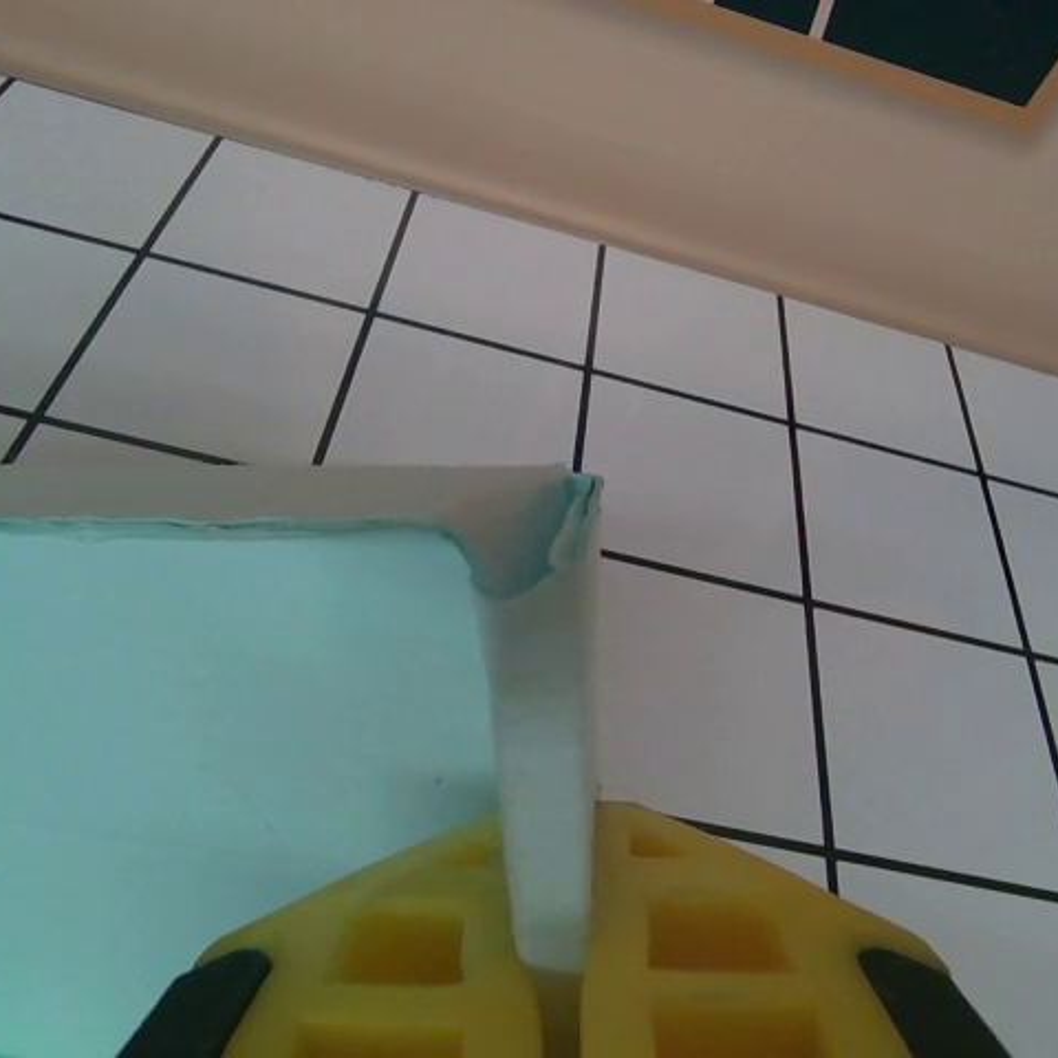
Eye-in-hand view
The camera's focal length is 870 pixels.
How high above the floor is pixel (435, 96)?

Its height is 3.3 cm.

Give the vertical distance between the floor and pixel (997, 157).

It's 8.7 cm up.

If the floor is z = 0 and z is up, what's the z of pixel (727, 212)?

Its height is 2.0 cm.

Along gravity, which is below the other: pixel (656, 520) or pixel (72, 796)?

It's pixel (656, 520).

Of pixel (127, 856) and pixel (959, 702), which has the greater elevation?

It's pixel (127, 856).

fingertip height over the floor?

The tips are 17.0 cm up.

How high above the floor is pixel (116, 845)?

It's 12.1 cm up.

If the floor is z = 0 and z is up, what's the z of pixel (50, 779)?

It's 12.5 cm up.

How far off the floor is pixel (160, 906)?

It's 11.7 cm up.

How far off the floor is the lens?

The camera is at 26.3 cm.

